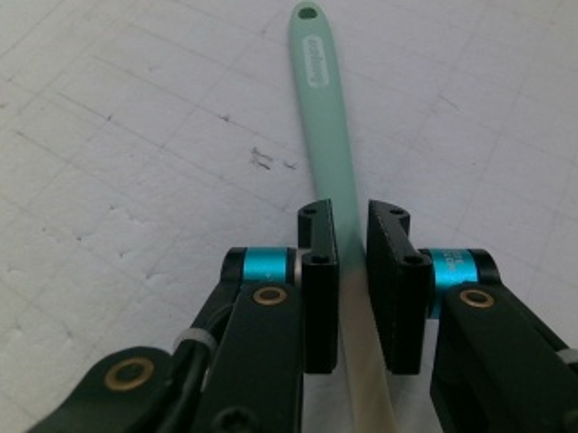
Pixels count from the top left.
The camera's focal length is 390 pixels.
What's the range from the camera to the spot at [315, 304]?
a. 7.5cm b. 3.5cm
a

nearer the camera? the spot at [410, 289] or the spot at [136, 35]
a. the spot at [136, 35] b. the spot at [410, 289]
b

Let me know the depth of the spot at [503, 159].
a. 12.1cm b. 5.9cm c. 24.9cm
a

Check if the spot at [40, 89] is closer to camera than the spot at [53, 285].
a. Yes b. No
b

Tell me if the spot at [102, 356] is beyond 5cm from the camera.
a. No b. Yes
b

